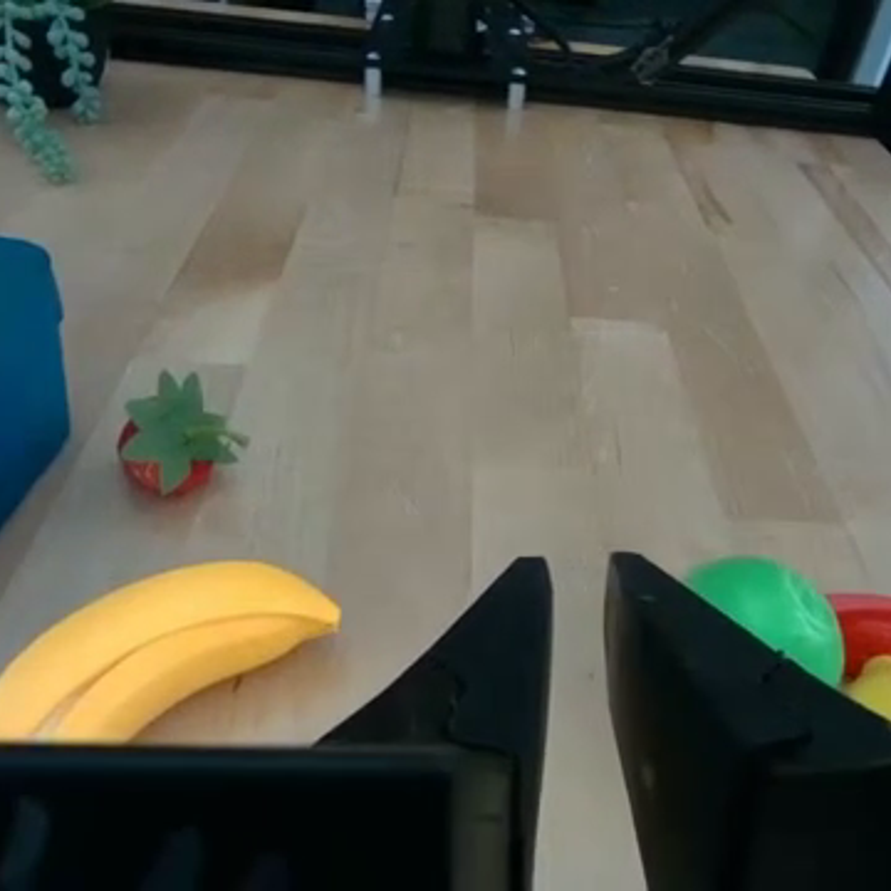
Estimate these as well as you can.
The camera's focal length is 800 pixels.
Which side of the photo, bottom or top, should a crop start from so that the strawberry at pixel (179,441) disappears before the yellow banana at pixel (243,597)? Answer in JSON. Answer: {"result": "top"}
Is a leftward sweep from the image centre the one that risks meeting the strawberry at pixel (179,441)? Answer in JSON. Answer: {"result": "yes"}
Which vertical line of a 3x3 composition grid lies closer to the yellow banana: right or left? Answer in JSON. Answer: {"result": "left"}
